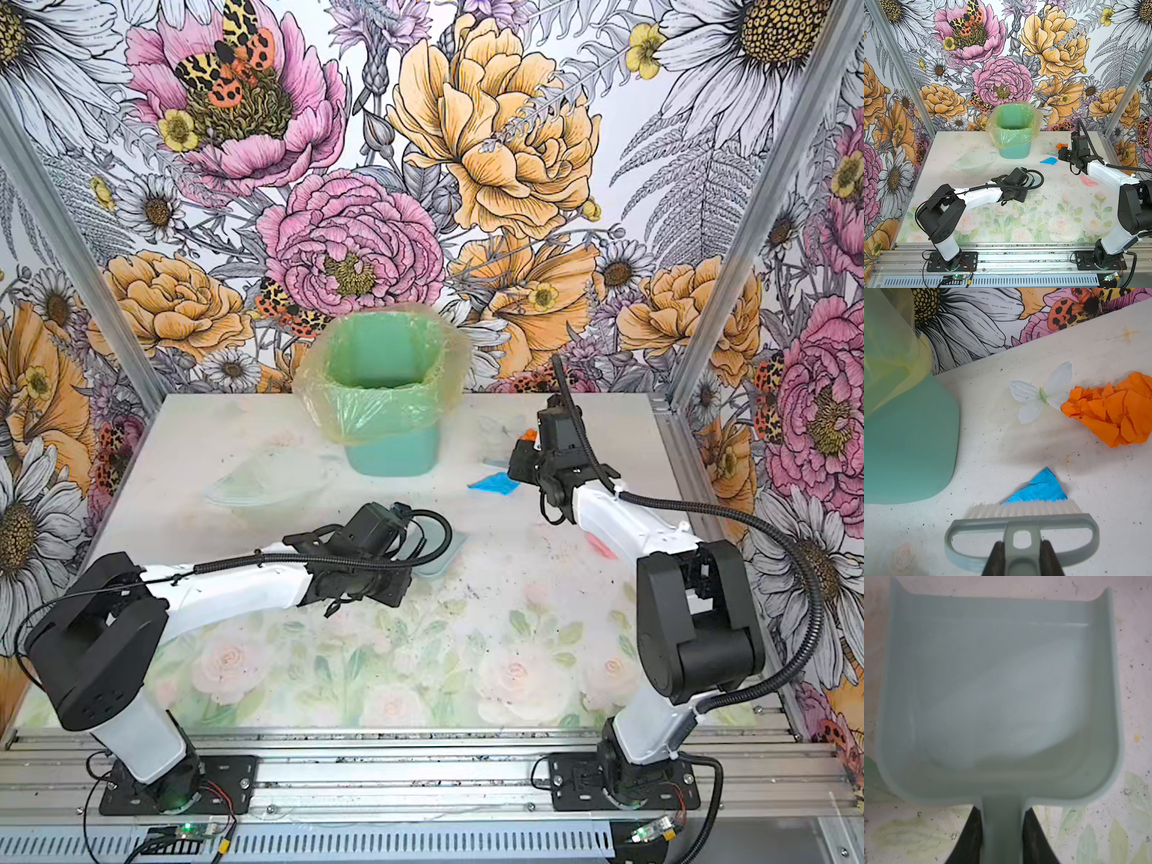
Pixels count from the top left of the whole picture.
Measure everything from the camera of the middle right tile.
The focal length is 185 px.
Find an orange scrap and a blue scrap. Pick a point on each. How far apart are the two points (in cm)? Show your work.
Orange scrap: at (1117, 410), depth ≈ 22.8 cm
Blue scrap: at (1039, 489), depth ≈ 23.2 cm
Offset in the image plane ≈ 13.3 cm
Depth offset = 23.2 - 22.8 = 0.4 cm
Total distance = √(offset in the image plane² + depth offset²) = √(13.3² + 0.4²) = 13.3 cm
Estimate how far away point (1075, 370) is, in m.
0.28
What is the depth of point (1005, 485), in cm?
25.8
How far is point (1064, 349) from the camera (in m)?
0.30
